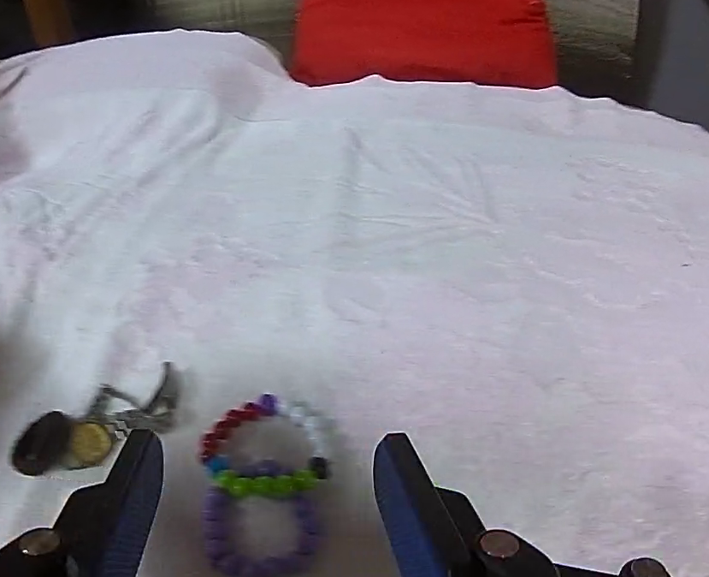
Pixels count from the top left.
(1) Work out which of the point at (107, 80) and the point at (333, 364) is closer to the camera.
a: the point at (333, 364)
b: the point at (107, 80)
Solution: a
(2) Work out which of the point at (178, 66) and the point at (58, 341) is closer to the camera.
a: the point at (178, 66)
b: the point at (58, 341)
Solution: b
(3) Work out which of the point at (251, 217) and the point at (404, 381) is closer to the camera.
a: the point at (404, 381)
b: the point at (251, 217)
Solution: a
